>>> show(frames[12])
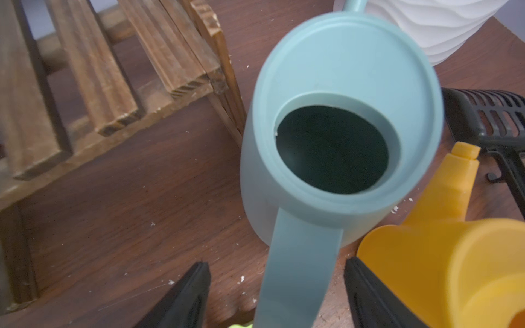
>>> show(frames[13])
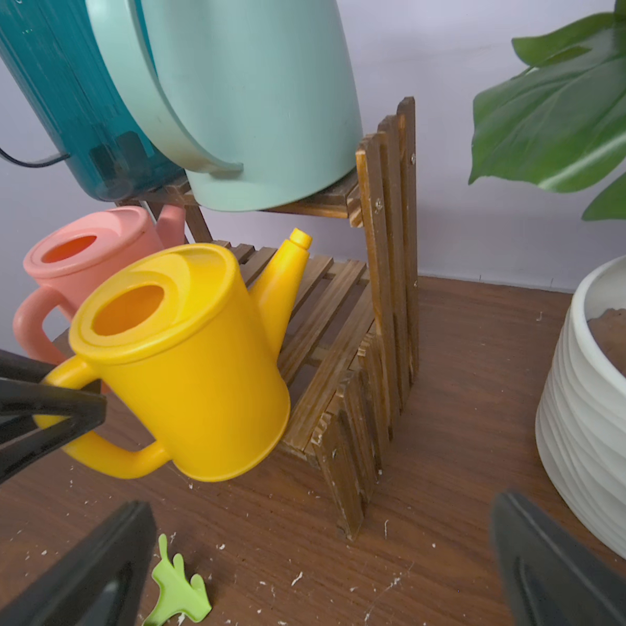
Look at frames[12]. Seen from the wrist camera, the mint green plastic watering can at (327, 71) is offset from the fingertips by twenty-six millimetres to the right.
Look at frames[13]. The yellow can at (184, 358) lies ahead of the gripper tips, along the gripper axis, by ninety millimetres.
